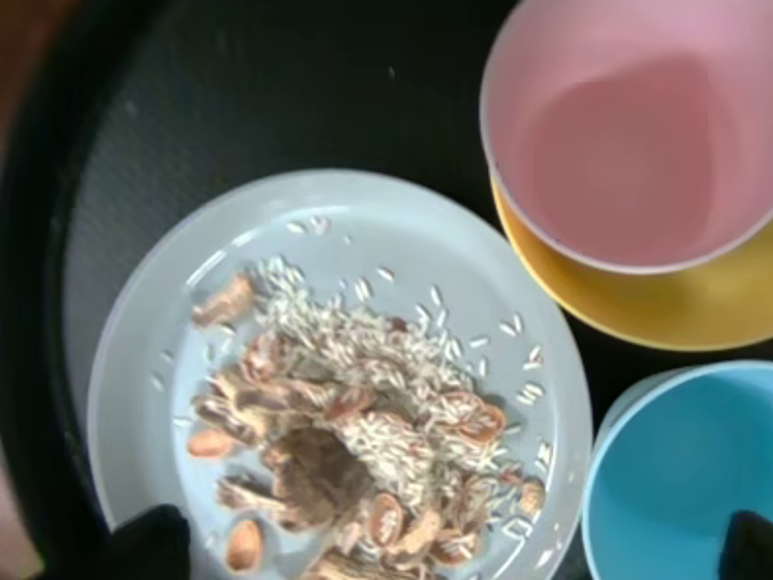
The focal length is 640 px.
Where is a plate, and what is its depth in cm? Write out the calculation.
Pixel: (399, 230)
Edges: (89, 416), (589, 416)
Size in the image = 589 − 89 = 500 px
Actual size ≈ 18.4 cm
Depth = focal length × actual size / size in the image = 640 × 18.4 / 500 = 23.6 cm
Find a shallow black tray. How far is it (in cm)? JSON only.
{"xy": [236, 71], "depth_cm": 25.2}
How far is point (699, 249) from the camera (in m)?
0.156
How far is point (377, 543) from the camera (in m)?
0.225
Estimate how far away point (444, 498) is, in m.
0.227
